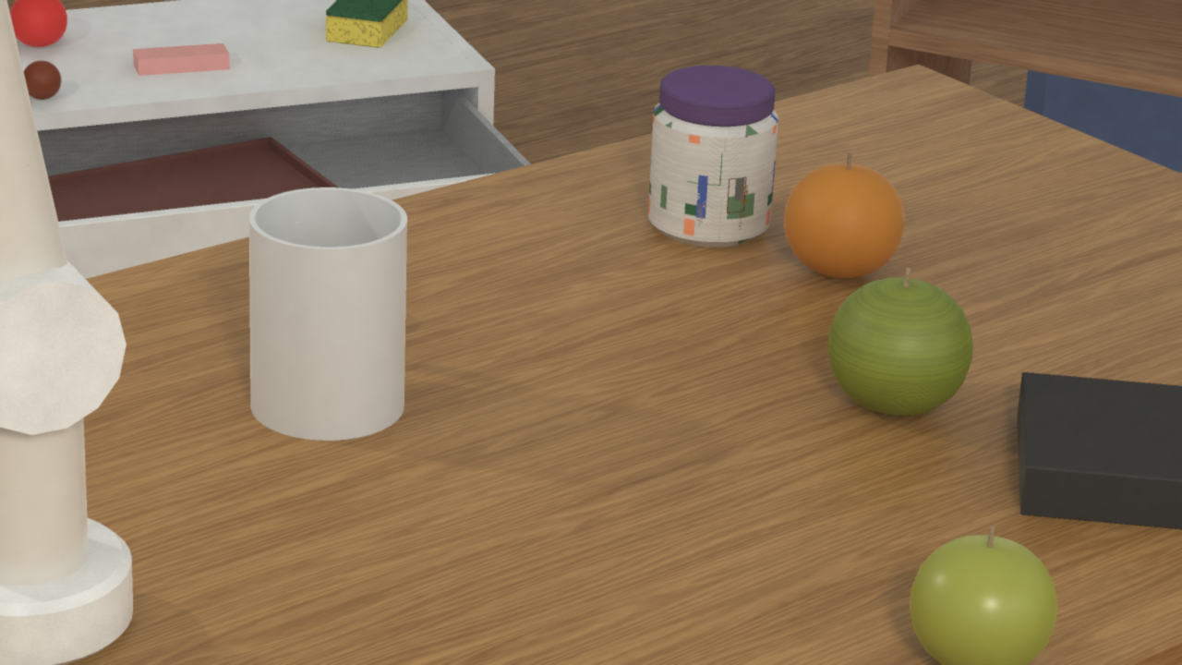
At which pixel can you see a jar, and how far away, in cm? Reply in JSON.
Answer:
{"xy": [713, 156], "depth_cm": 176.8}

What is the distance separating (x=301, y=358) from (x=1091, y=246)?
0.56 m

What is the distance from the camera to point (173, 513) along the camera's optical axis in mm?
1469

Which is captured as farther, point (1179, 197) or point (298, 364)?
point (1179, 197)

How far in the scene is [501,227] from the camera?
5.951ft

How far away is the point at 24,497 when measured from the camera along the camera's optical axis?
131.1cm

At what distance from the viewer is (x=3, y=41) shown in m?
1.23

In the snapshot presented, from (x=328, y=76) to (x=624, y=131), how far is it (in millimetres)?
1229

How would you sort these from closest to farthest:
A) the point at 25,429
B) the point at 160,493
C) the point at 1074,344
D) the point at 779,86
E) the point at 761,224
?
the point at 25,429
the point at 160,493
the point at 1074,344
the point at 761,224
the point at 779,86

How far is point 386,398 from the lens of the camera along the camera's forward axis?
1555 millimetres

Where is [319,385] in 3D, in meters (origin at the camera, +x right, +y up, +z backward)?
(-0.142, -0.028, -1.533)

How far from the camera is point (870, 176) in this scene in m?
1.74

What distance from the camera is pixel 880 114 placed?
2021 millimetres

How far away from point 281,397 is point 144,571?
160mm

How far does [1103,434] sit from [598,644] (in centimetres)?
32.0

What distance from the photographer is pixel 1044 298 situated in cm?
175.1

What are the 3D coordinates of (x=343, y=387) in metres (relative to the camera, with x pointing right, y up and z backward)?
(-0.129, -0.029, -1.535)

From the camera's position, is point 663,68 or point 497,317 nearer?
point 497,317
